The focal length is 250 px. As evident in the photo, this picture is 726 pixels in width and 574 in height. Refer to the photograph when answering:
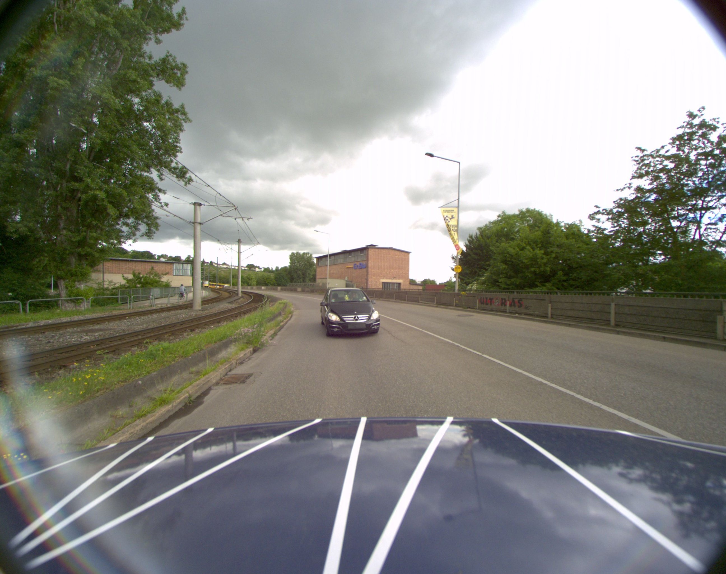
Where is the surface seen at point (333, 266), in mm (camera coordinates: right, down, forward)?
(-7195, -5284, 59012)

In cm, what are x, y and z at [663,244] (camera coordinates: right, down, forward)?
(1386, -210, 1182)

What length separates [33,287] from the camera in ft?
54.0

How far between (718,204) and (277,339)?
1862cm

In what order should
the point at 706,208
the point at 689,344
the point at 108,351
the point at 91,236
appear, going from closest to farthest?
the point at 689,344 < the point at 108,351 < the point at 706,208 < the point at 91,236

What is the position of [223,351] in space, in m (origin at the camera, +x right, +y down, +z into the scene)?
(-3.30, 1.44, 5.97)

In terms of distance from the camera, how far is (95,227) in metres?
16.2

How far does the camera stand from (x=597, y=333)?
25.2ft

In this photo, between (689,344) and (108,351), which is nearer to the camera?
(689,344)

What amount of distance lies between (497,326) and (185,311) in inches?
697

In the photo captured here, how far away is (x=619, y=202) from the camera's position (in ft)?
39.6

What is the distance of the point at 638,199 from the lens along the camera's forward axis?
11.9 m

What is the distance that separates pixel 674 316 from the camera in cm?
638

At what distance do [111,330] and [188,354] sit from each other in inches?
291

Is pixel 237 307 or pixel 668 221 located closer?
pixel 668 221

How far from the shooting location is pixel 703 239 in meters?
11.0

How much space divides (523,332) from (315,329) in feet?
25.1

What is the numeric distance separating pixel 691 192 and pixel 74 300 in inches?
1202

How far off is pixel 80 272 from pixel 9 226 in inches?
185

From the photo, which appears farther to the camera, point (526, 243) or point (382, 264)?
point (382, 264)

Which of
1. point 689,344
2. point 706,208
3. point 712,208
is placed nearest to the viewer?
point 689,344

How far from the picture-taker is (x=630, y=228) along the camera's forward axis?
1323 cm

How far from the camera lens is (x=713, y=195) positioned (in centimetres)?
1055
